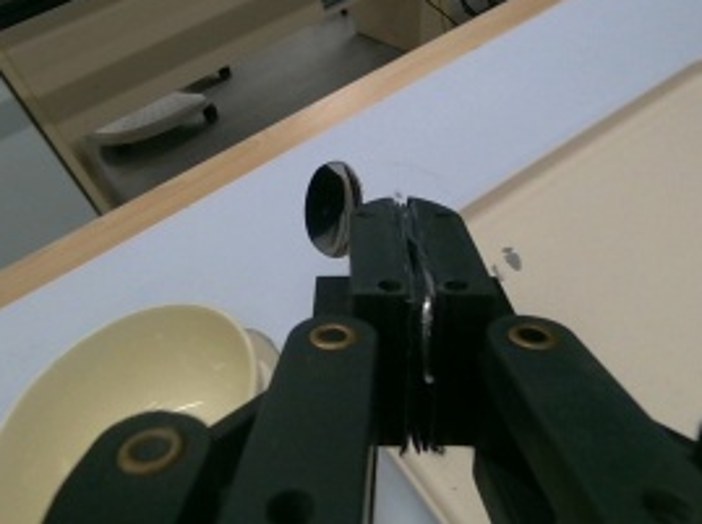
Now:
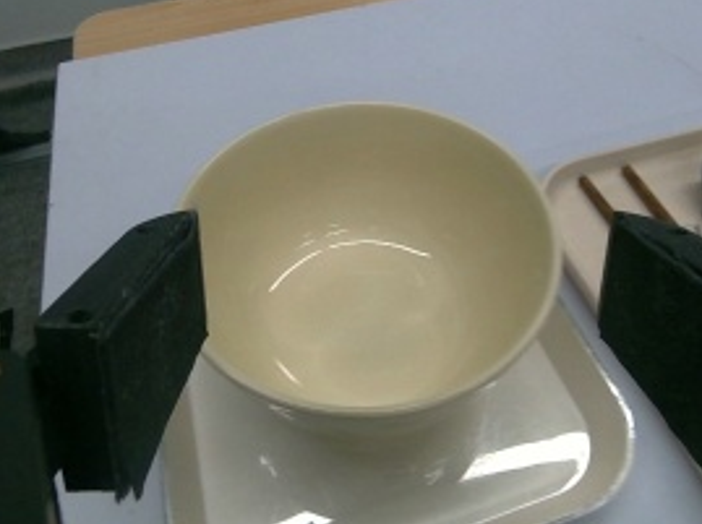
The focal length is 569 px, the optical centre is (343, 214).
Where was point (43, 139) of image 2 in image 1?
hidden
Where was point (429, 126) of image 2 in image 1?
[181, 314]
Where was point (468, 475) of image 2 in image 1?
out of view
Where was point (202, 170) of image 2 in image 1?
[10, 409]
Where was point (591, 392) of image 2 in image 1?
hidden
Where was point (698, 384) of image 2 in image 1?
on the gripper
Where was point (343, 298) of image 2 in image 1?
hidden
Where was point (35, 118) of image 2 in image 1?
out of view
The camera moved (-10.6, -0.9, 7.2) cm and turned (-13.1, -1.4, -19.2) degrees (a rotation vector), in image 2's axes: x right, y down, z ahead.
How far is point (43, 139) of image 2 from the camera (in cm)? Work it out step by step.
In image 1: hidden, so can't triangulate
Depth ~ 123.3 cm
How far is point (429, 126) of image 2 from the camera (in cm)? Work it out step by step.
In image 1: (181, 314)
Lens distortion: small
Without the rotation = (181, 314) rotated by (13.1, 1.4, 19.2) degrees = (194, 129)
Disparity in x = 194 - 429 = -235 px
Pixels from centre = 194 - 343 = -149 px
Depth = (focal length * move right - pixels from centre * move ahead) / disparity = (569 * (-10.6) - (-149) * 7.2) / (-235) = (-6031.4 - (-1072.8)) / (-235) = -4958.6 / (-235) = 21.1 cm
